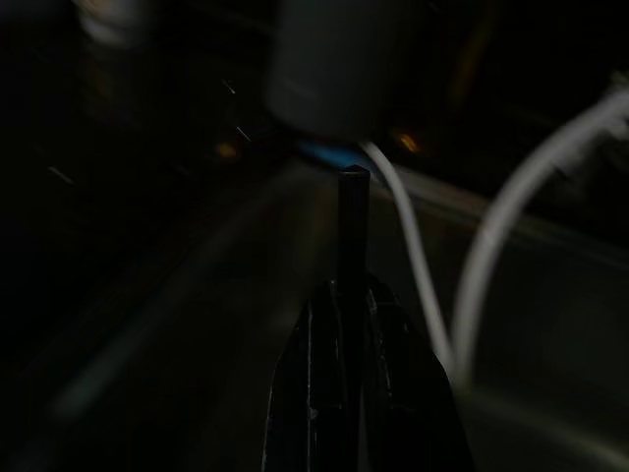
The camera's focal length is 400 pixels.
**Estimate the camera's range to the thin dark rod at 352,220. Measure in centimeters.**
Approximately 9 cm.

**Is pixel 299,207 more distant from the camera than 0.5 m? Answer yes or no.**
no

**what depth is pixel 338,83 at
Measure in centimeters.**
Its depth is about 32 cm.

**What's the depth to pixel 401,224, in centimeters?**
35 cm or so.

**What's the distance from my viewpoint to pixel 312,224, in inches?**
The depth is 13 in.

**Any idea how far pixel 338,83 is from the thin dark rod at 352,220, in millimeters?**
Roughly 259 mm in a straight line.

